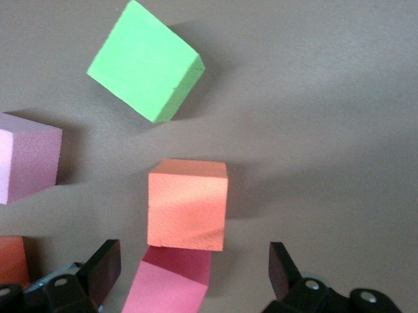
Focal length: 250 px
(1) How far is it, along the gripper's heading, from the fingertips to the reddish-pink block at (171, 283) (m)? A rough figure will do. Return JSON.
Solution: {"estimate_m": 0.04}
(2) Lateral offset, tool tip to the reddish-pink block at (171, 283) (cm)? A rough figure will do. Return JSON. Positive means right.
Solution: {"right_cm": -2}
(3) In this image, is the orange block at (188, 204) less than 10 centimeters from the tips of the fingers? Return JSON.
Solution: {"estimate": true}
